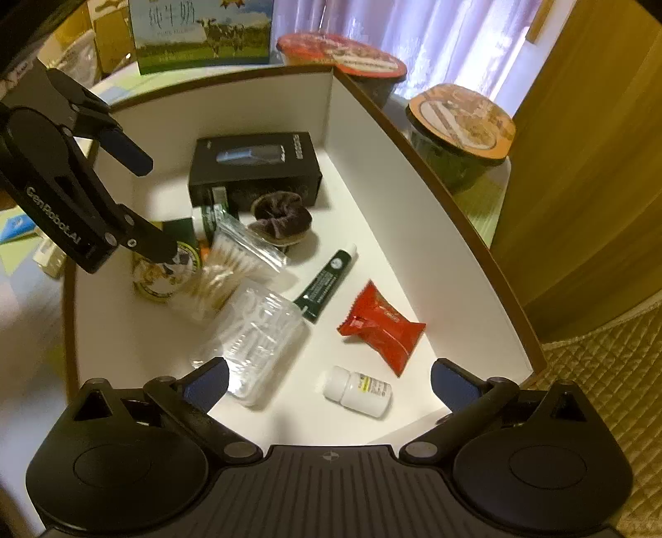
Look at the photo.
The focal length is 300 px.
* **depth reading for the spot at (x=197, y=132):** 11 inches
* **the spot at (x=451, y=170)/the spot at (x=178, y=294) farther from lens:** The spot at (x=451, y=170)
* **camera range to the spot at (x=212, y=206):** 11 inches
* **the spot at (x=296, y=299) depth from viewpoint:** 10 inches
* **the spot at (x=302, y=152) camera range:** 12 inches
* **the spot at (x=302, y=152) distance from the spot at (x=197, y=132):** 5 inches
* **the spot at (x=400, y=240) camera range:** 10 inches
